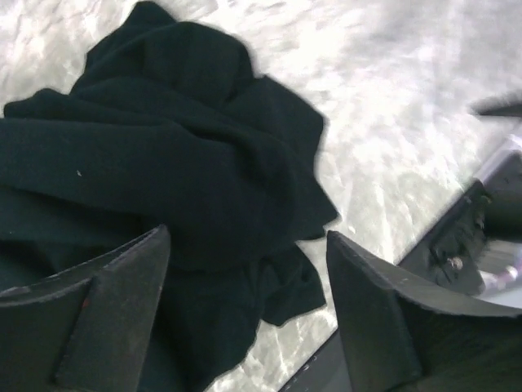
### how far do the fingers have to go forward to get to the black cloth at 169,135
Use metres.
That'd be 0.040 m.

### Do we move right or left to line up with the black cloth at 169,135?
Pretty sure it's left.

